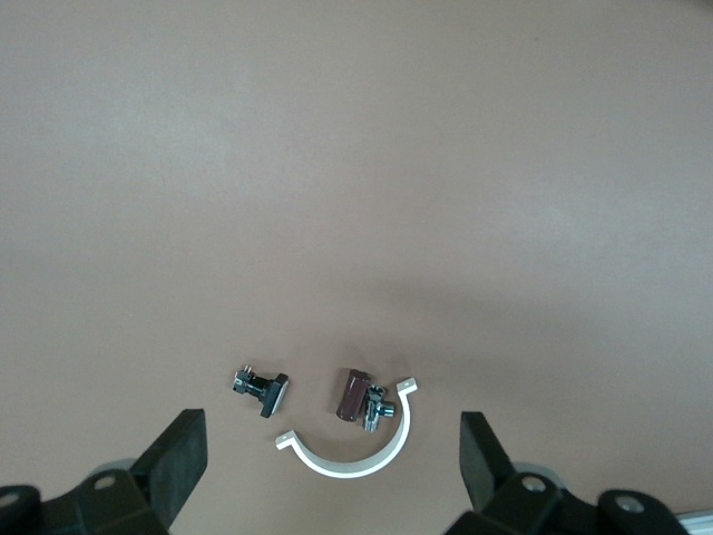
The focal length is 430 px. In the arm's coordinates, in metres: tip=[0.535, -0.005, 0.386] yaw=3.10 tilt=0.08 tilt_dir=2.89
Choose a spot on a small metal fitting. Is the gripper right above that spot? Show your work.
Small metal fitting: at (269, 390)
Going straight down, the gripper lands at: (329, 289)
Gap right in the image: about -0.079 m
Gap up in the image: about -0.123 m
Image right, in the arm's axes = (cos(yaw), sin(yaw)) = (cos(3.10), sin(3.10)) = (-0.999, 0.042)
Image up, in the arm's axes = (-sin(yaw), cos(yaw)) = (-0.042, -0.999)
Move = gap right * image right + gap up * image up = -0.079 * (-0.999, 0.042) + (-0.123) * (-0.042, -0.999) = (0.084, 0.120) m
New position = tip + move = (0.535, -0.005) + (0.084, 0.120) = (0.619, 0.115) m
Distance to move = sqrt(0.084^2 + 0.120^2) = 0.146 m
Lined up (within 0.02 m)? 0.146 >= 0.02, so no
